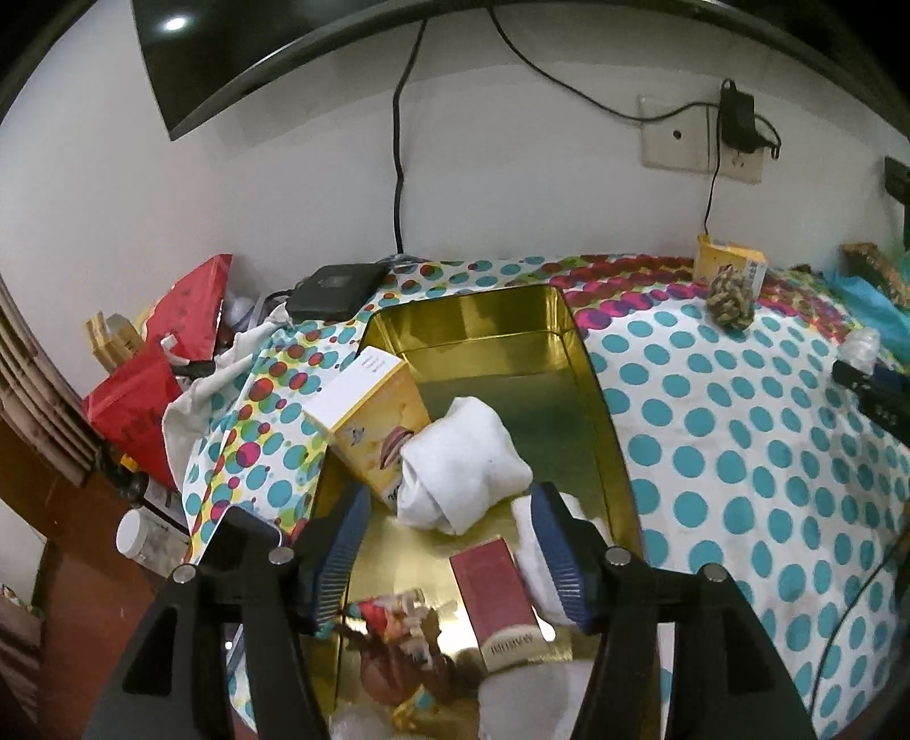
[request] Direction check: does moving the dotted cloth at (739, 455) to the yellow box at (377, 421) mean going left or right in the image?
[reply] left
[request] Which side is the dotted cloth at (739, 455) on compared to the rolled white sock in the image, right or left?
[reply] right
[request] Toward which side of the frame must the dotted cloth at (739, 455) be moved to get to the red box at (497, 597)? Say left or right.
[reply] left
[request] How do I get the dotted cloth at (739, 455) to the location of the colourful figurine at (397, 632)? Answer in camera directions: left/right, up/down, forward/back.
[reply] left 0.224 m, down 0.059 m and back 0.055 m
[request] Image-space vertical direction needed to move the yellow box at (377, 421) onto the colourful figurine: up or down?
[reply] down
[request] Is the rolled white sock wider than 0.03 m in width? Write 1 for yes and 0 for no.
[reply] 1
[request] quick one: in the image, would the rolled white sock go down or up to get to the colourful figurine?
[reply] down
